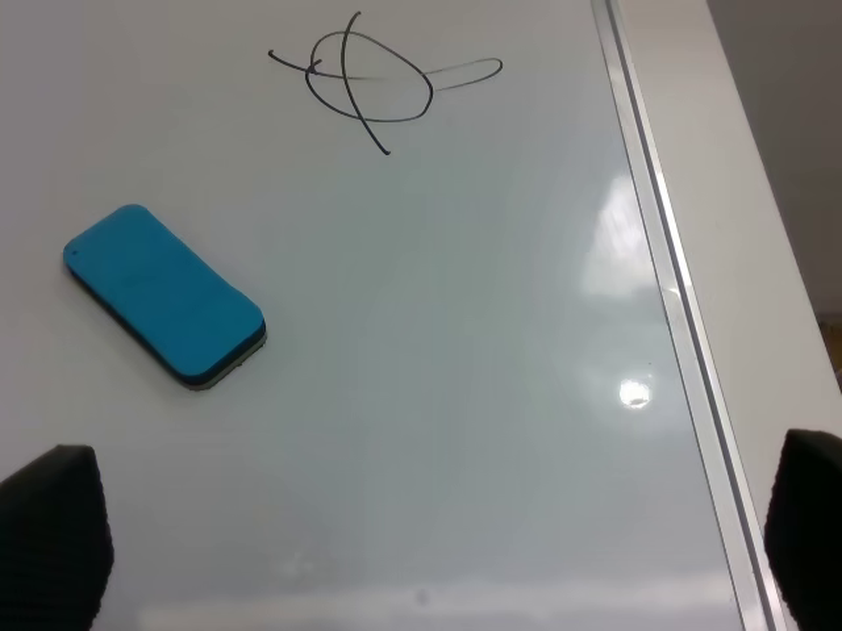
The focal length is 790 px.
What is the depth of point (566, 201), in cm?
46.4
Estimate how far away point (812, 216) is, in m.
0.91
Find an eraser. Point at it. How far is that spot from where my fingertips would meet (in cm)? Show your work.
Where the fingertips would meet: at (448, 523), depth ≈ 12.0 cm
Eraser: at (165, 293), depth ≈ 39.6 cm
Forward = object depth - fingertip depth = 39.6 - 12.0 = 27.6 cm
Right of the fingertips ≈ -13.0 cm
Down from the fingertips ≈ -4.4 cm
Total distance = √(forward² + right² + down²) = √(27.6² + (-13.0)² + (-4.4)²) = 30.8 cm
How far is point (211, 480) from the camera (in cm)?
36.2
